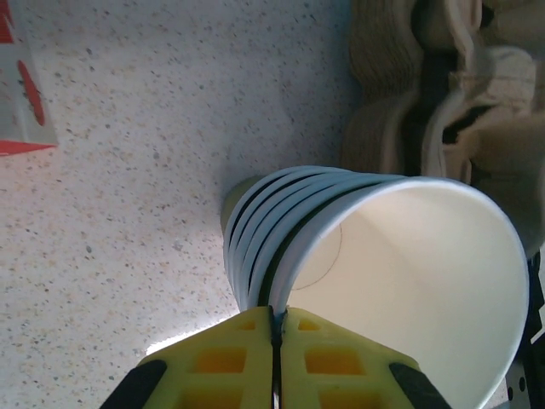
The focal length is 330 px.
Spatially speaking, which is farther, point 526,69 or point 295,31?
point 295,31

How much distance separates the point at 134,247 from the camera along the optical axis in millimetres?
254

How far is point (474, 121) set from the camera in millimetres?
198

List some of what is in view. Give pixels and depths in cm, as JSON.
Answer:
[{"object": "top cup", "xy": [409, 264], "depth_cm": 14.8}, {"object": "cardboard carriers", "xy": [426, 85], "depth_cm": 18.8}]

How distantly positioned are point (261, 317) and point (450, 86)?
0.16 m

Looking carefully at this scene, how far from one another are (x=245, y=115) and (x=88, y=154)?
12.0 centimetres

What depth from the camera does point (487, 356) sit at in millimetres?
113

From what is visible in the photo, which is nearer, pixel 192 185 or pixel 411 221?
pixel 411 221

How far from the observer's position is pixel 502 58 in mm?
168

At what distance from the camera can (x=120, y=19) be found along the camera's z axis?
0.766 feet

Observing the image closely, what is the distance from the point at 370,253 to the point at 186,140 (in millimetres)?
164

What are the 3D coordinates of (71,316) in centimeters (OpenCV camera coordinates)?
(-15.2, 8.5, 24.7)

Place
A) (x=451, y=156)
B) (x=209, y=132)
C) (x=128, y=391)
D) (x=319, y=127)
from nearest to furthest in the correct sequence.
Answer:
(x=128, y=391) → (x=451, y=156) → (x=209, y=132) → (x=319, y=127)

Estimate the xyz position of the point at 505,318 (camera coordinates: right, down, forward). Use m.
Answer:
(0.079, 0.039, 0.111)

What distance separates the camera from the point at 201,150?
259 millimetres

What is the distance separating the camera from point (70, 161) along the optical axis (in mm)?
235

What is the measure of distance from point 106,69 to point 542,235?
1.011ft

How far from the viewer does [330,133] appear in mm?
286
